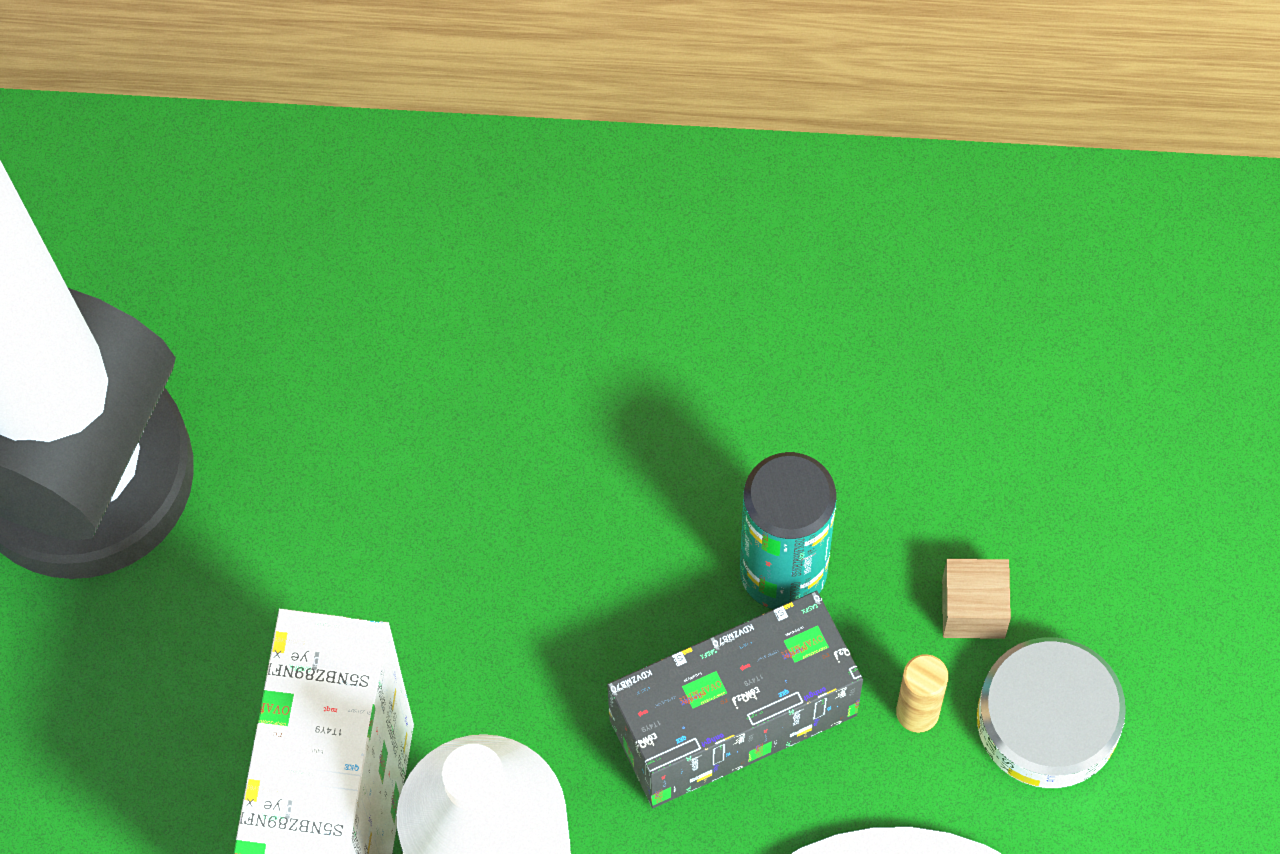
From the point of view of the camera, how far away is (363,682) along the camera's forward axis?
70.98 inches

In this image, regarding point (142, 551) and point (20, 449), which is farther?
point (142, 551)

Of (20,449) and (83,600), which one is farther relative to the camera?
(83,600)

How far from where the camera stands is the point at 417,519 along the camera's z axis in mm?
2042

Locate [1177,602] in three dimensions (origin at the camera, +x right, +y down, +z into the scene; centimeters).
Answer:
(32.5, 10.6, 201.6)

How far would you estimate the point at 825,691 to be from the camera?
192.1 cm

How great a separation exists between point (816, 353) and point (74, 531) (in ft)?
1.547

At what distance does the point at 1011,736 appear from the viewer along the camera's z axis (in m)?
1.949

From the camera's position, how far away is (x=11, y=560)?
2029mm

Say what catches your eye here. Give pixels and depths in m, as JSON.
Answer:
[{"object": "can", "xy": [786, 528], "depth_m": 1.894}, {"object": "cube", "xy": [976, 598], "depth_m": 1.979}]

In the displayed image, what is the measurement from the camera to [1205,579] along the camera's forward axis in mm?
2022

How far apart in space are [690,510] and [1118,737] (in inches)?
11.63

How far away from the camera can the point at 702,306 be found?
2.094m

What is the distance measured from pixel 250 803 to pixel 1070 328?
0.625 meters

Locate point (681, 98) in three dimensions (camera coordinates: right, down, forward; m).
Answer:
(0.026, -0.208, 2.108)

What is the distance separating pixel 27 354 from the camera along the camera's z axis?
1.810 m

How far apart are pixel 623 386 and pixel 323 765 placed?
389 millimetres
